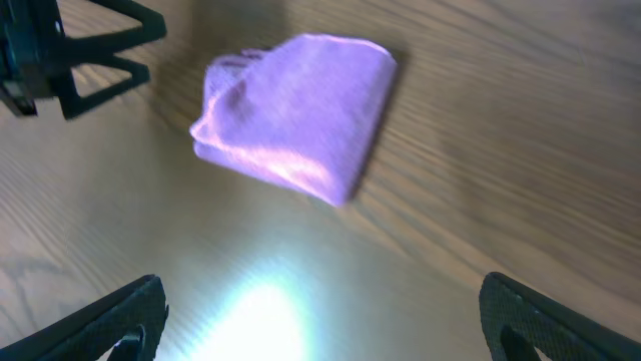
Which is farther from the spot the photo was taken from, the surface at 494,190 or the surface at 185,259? The surface at 185,259
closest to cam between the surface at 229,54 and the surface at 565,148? The surface at 565,148
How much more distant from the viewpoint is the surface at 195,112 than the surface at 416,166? 6.3 centimetres
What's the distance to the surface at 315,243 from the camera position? 28.1 centimetres
